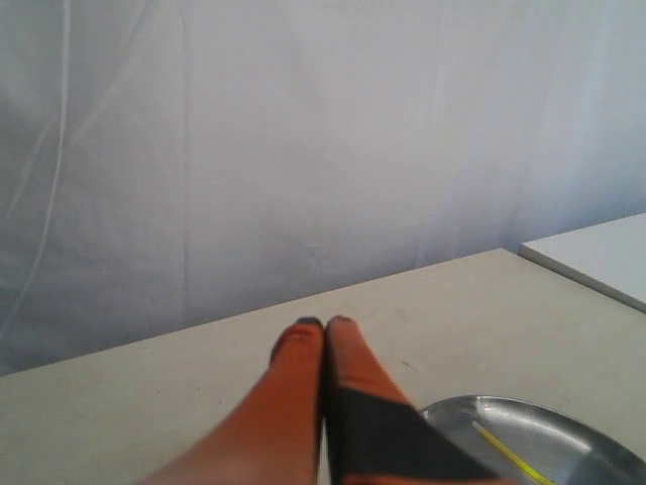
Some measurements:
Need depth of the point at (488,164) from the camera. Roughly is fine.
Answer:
~1067 mm
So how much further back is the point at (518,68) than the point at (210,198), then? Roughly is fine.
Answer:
~275 mm
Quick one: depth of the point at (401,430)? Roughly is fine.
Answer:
~72 mm
